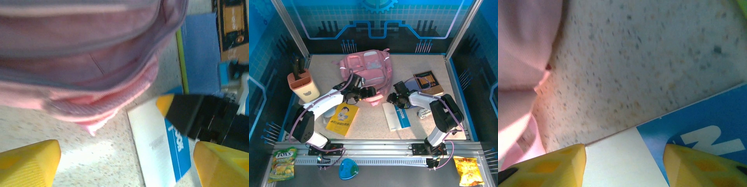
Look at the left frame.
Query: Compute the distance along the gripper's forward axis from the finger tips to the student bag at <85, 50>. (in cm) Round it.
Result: 8 cm
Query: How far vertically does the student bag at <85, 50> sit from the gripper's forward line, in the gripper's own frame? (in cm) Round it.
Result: up 4 cm
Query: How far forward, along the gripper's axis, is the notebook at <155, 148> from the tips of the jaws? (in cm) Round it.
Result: 14 cm
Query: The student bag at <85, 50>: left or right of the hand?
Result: left
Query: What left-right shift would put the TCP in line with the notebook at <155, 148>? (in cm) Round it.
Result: right 5 cm
